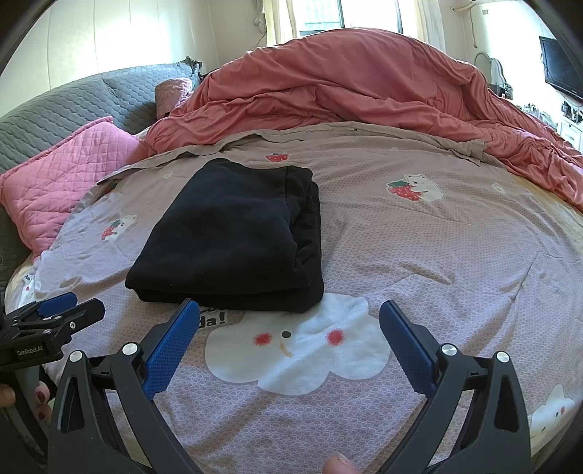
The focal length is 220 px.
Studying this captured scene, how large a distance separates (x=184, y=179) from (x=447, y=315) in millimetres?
560

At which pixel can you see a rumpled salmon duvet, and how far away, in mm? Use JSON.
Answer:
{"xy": [364, 91], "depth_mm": 531}

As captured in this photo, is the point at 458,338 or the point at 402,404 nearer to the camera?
the point at 402,404

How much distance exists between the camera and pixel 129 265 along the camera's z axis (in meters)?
0.260

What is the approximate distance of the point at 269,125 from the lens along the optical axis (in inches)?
24.76

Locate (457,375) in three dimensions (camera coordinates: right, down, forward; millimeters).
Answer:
(54, 43, 47)

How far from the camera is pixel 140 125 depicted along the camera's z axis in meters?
0.951

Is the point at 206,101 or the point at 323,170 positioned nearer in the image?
the point at 323,170

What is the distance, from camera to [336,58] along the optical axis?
1.608 feet

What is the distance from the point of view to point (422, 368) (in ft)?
0.202

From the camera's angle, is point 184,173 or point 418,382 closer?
point 418,382

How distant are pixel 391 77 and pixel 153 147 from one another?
0.907 meters

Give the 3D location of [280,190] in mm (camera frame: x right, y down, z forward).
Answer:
(-11, -64, 279)

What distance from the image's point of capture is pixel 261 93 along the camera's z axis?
58.5cm

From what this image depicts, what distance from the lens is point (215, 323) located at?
7.38 inches

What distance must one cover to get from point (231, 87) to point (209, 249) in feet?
2.182

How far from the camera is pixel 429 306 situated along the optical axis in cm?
16.2

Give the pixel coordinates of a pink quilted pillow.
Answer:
(61, 174)

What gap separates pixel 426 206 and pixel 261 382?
0.301m
